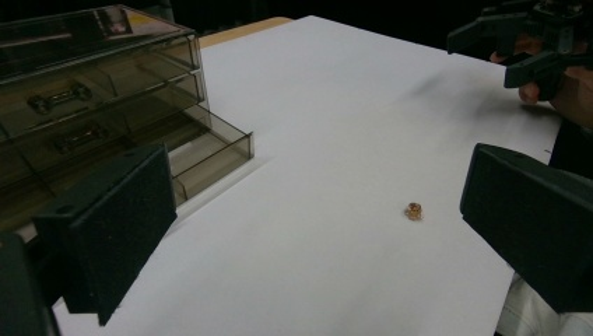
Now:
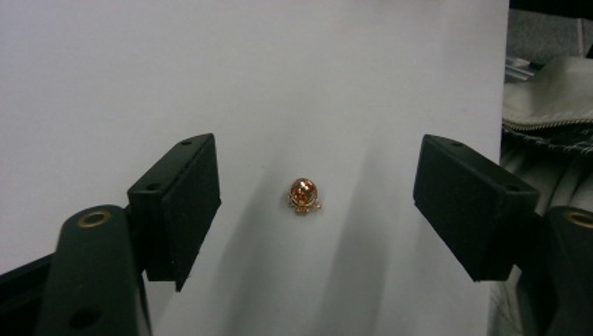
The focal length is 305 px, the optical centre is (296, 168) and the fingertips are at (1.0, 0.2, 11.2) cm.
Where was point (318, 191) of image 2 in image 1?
[422, 210]
